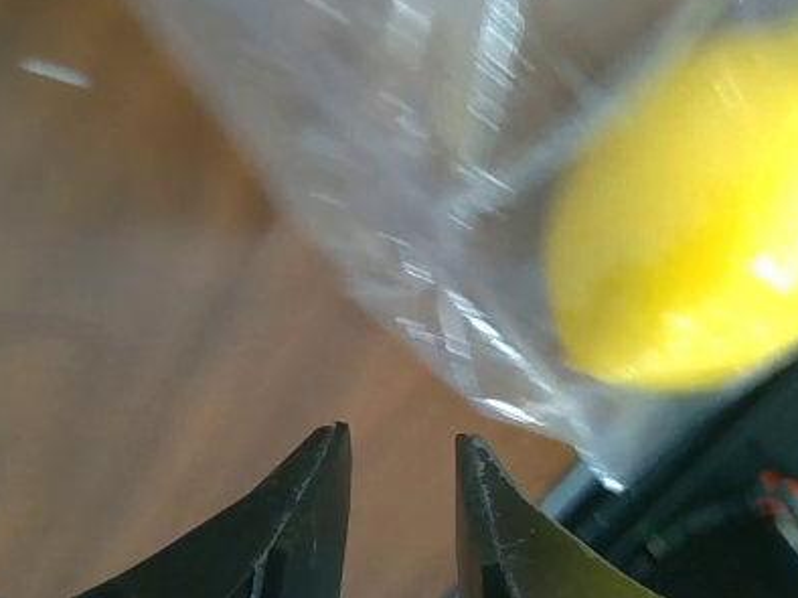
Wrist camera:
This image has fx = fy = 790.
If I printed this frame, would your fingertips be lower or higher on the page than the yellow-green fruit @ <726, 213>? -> Lower
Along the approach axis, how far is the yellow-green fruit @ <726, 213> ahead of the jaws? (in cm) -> 4.3 centimetres
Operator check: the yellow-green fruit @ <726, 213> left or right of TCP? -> Right
